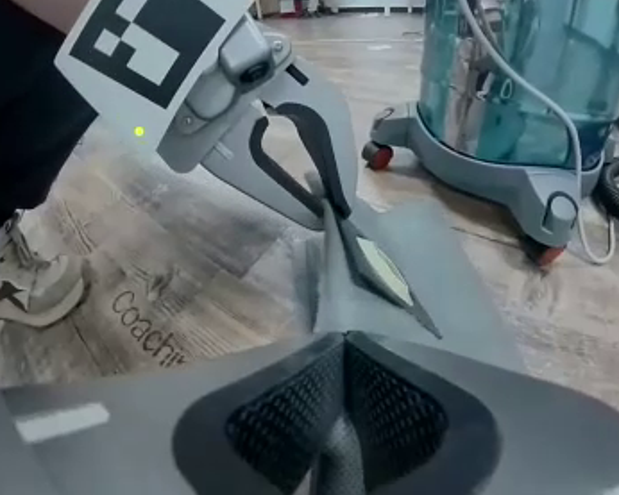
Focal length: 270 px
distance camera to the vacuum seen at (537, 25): 153 mm
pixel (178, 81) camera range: 101 mm
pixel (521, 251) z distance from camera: 295 mm
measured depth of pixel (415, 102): 382 mm
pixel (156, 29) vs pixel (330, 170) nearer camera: pixel (156, 29)
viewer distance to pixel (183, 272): 363 mm
